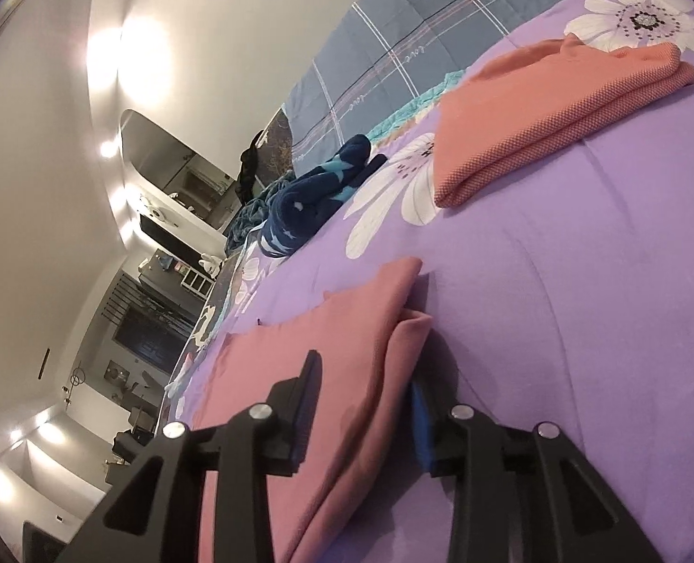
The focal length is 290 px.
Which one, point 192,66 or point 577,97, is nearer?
point 577,97

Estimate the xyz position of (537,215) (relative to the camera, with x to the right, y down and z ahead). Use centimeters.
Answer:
(7.7, -2.7, 9.8)

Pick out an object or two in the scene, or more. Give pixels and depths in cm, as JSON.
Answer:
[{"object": "pink garment", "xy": [341, 361], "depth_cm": 14.5}, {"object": "rolled navy patterned garment", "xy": [313, 195], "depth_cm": 40.5}, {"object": "folded salmon-pink cloth", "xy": [549, 115], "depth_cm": 10.3}]

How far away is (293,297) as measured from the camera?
321 mm

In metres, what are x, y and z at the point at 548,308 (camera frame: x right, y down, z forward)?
(0.062, 0.008, 0.075)

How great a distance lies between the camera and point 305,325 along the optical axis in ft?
0.760

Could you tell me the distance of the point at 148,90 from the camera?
1.405 metres

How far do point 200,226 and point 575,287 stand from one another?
11.534ft

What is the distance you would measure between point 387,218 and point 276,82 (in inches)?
54.94

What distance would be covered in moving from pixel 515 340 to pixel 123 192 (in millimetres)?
4282

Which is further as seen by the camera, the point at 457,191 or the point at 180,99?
the point at 180,99

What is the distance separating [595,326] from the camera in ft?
0.187

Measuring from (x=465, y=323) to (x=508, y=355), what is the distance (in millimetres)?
25

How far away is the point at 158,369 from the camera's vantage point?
405.5cm

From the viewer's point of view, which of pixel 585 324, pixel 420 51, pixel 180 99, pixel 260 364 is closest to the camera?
pixel 585 324

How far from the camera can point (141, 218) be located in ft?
10.933

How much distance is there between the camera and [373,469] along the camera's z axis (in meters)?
0.088

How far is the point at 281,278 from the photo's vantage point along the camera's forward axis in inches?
16.28
